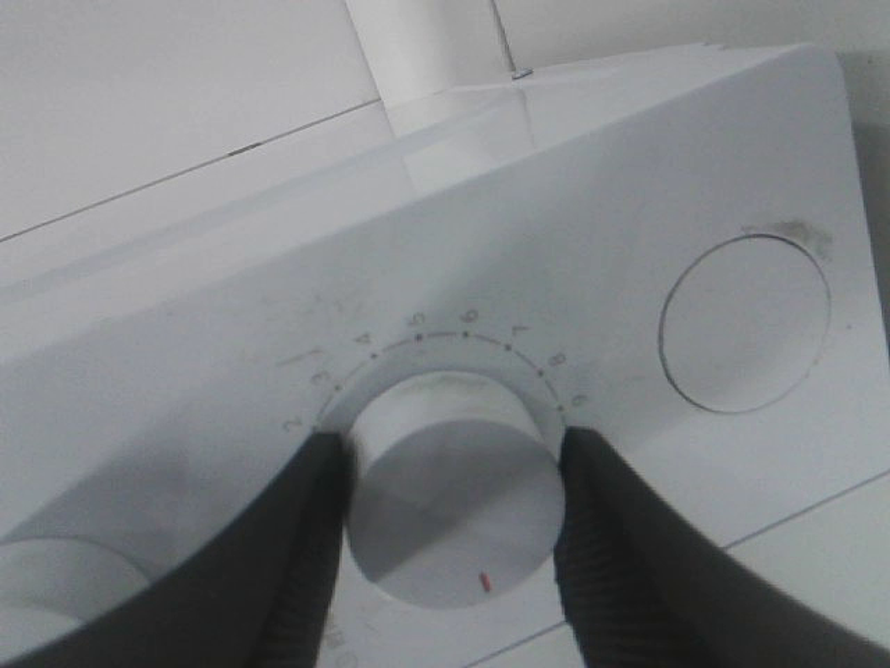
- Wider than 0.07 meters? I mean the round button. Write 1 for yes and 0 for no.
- 0
